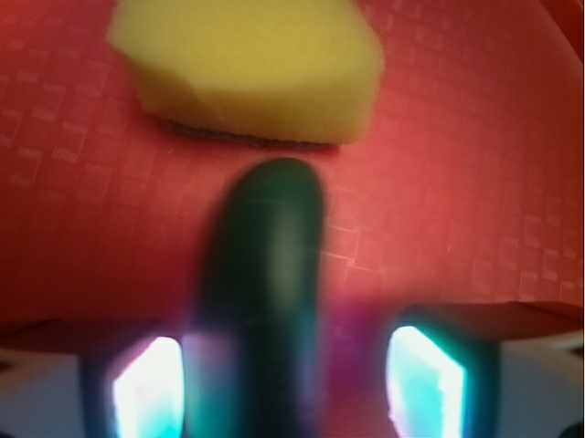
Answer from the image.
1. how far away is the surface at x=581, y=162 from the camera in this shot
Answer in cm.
Around 10.4 cm.
